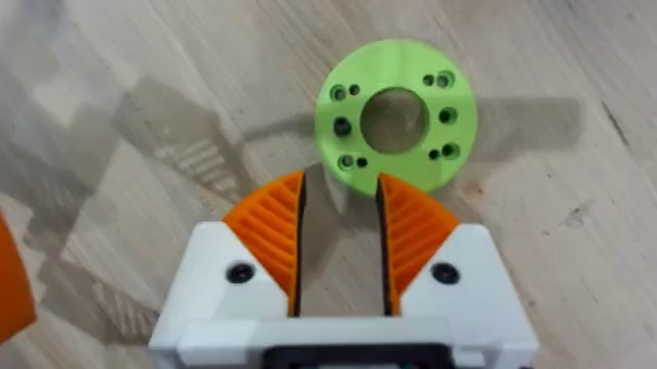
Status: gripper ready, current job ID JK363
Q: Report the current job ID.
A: JK363
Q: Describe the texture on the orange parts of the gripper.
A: parallel ridges
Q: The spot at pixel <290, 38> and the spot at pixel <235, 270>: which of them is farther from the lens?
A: the spot at pixel <290, 38>
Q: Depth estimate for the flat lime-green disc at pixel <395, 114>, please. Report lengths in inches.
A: 8.6 in
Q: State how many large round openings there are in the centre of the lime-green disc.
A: one
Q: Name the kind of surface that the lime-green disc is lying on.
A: a light wooden surface
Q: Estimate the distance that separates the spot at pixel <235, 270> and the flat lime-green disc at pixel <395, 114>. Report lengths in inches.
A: 5.5 in
